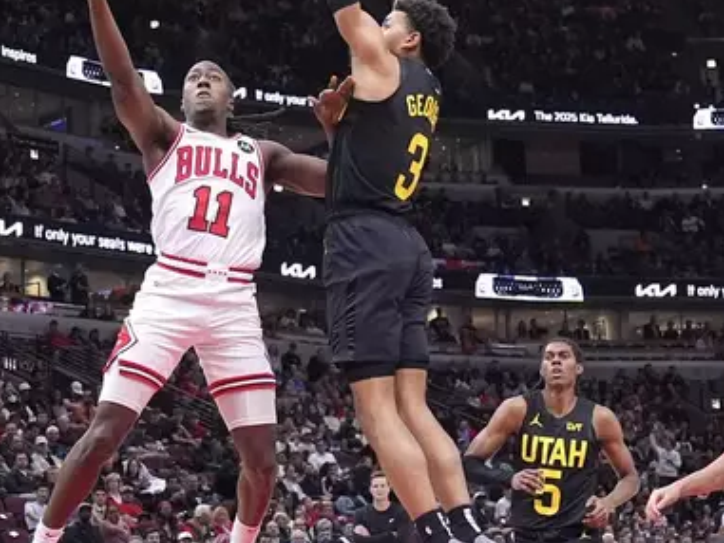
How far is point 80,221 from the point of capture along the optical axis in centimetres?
3804

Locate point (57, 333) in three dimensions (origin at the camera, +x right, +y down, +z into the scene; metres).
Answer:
(-6.58, 1.34, 34.51)

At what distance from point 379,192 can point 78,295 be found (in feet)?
99.1

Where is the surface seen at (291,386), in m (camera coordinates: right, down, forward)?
(-1.53, 2.51, 34.82)

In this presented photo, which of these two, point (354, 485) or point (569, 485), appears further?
point (354, 485)

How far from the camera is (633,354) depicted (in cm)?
4653

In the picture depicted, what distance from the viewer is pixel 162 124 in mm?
8799

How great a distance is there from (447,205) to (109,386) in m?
37.8

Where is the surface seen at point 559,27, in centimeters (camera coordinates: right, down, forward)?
(615, -760, 4952)

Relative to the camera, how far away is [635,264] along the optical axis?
46329 mm

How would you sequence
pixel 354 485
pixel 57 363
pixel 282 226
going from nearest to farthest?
pixel 354 485 < pixel 57 363 < pixel 282 226

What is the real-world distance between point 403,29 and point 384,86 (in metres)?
0.43

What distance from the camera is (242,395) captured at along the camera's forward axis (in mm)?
8714

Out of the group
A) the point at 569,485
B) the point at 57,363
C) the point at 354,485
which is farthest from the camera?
the point at 57,363

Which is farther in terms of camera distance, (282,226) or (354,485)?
(282,226)

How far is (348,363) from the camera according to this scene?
7.89 meters

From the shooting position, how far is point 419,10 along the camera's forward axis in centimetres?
829

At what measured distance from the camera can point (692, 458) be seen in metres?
37.0

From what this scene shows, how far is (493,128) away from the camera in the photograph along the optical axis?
48570mm

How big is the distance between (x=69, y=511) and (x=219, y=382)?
106cm

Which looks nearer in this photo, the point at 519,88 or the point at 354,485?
the point at 354,485

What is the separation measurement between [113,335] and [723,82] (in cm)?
2233

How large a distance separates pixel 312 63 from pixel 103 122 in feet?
20.0
